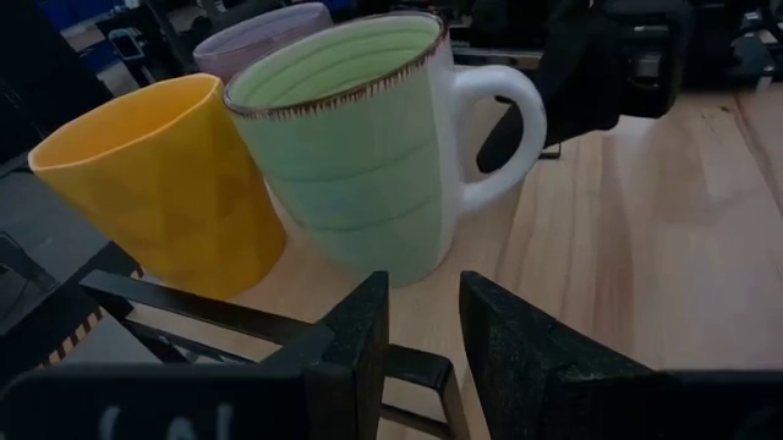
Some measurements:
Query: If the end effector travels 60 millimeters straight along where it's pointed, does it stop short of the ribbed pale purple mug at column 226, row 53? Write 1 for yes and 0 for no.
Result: 1
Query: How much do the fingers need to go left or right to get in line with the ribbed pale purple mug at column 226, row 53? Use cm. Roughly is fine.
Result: For the ribbed pale purple mug at column 226, row 53: 10 centimeters left.
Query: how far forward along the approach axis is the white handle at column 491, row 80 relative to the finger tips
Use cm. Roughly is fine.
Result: About 6 centimeters, forward only.
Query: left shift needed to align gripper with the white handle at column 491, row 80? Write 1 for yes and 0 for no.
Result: 0
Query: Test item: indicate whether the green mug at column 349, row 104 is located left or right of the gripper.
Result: The green mug at column 349, row 104? left.
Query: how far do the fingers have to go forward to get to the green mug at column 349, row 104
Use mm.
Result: Something like 37 millimeters.
